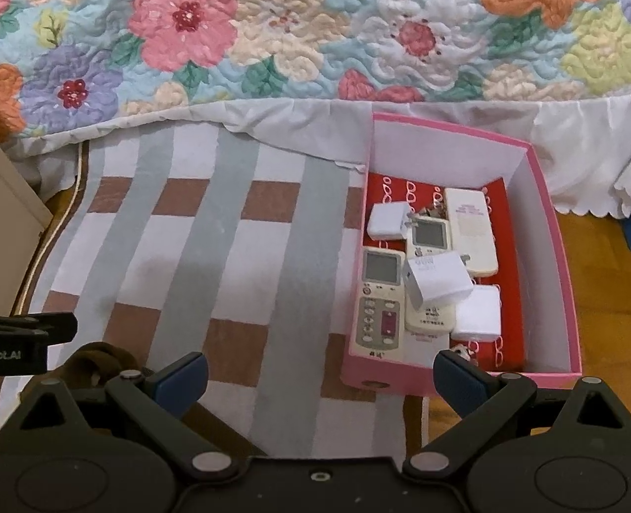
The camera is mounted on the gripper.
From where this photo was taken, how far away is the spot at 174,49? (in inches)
16.6
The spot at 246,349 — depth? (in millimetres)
383
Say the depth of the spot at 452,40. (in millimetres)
300
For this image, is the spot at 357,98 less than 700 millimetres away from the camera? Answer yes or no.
yes
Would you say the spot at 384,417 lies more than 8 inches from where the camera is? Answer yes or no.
yes
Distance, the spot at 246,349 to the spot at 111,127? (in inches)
15.1
